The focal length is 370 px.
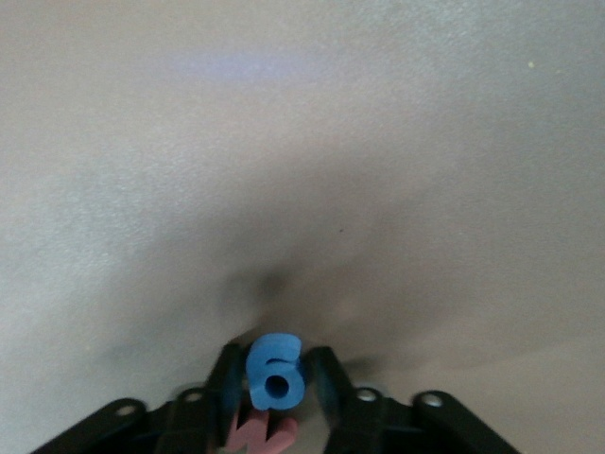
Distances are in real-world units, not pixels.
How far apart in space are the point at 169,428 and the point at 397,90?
120 mm

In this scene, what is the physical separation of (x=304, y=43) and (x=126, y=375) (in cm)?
15.7

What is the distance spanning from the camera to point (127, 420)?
103mm

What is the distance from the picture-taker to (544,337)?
0.472ft

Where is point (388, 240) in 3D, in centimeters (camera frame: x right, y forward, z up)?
(3.1, 13.6, -0.5)

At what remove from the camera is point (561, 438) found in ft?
0.520

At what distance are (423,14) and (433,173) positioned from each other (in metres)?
0.050

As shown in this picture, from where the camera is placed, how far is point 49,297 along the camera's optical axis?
15.3 centimetres

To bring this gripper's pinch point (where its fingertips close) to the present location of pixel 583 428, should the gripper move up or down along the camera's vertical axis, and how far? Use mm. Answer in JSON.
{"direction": "down", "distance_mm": 26}

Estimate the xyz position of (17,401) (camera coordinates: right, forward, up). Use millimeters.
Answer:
(-136, 172, -82)

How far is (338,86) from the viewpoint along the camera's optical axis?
12.1cm

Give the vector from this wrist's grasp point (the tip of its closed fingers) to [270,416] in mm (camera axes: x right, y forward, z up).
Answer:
(-5, 1, -25)

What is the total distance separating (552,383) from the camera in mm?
150

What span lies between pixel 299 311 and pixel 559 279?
10.0cm

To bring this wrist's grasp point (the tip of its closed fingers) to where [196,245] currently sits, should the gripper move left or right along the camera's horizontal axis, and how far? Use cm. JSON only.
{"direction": "left", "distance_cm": 3.1}

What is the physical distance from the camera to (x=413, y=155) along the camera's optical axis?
0.126 metres

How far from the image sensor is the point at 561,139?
0.121m

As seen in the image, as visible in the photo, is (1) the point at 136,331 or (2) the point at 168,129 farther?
(1) the point at 136,331

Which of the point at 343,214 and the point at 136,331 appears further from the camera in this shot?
the point at 136,331

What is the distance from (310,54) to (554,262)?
0.115m

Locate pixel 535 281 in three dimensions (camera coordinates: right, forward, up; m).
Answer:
(0.087, 0.137, -0.020)

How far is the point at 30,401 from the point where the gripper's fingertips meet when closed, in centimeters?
12.1

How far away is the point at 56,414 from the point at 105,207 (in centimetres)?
11.2

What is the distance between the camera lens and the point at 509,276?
0.450ft
